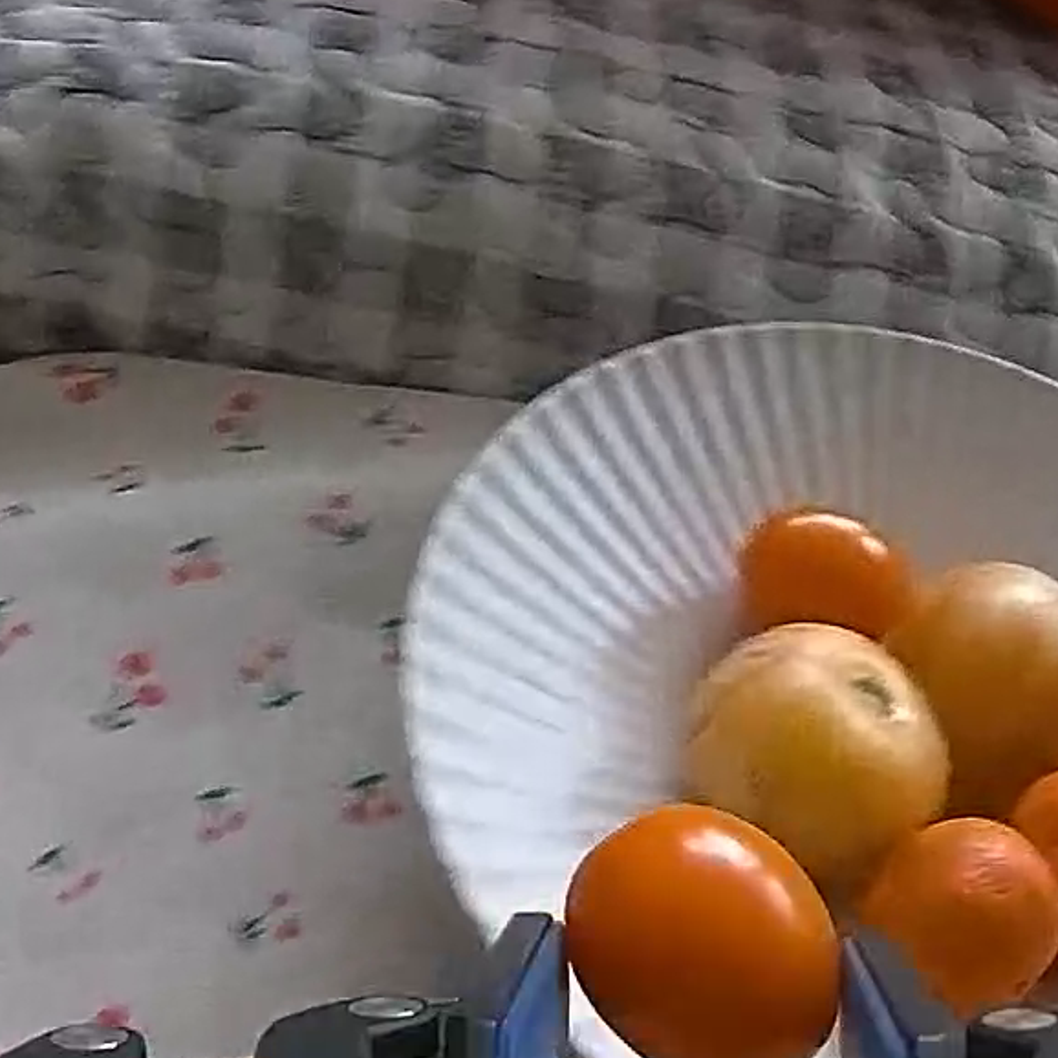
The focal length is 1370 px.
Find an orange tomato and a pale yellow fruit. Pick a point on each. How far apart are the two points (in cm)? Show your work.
Orange tomato: pixel (705, 952), depth ~ 14.6 cm
Pale yellow fruit: pixel (817, 738), depth ~ 23.5 cm
Gap in the image plane ~ 2.6 cm
Depth gap = 23.5 - 14.6 = 8.9 cm
Distance = sqrt(gap in the image plane**2 + depth gap**2) = sqrt(2.6**2 + 8.9**2) = 9.3 cm
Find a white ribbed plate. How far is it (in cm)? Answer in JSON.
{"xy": [573, 572], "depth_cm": 26.6}
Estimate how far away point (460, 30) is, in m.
0.322
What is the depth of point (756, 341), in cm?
30.6
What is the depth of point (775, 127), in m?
0.334
